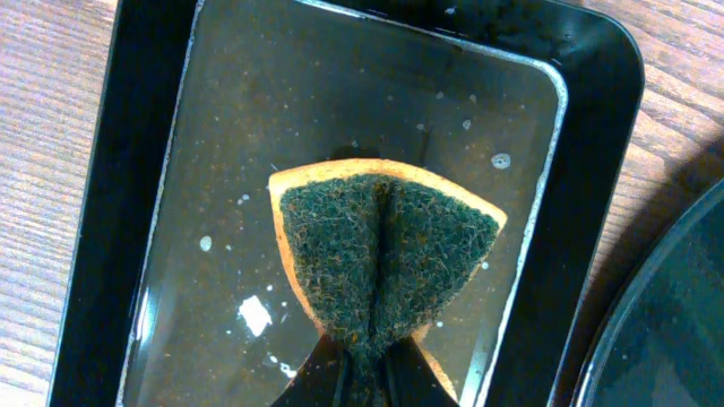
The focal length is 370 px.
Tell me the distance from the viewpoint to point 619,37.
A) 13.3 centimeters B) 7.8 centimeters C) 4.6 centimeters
A
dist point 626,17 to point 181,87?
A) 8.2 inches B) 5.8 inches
A
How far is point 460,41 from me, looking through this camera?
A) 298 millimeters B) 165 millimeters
B
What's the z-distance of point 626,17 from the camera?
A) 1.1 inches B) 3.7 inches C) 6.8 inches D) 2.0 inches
C
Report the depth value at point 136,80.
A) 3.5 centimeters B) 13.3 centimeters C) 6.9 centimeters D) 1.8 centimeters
B
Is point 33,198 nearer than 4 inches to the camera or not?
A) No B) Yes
A
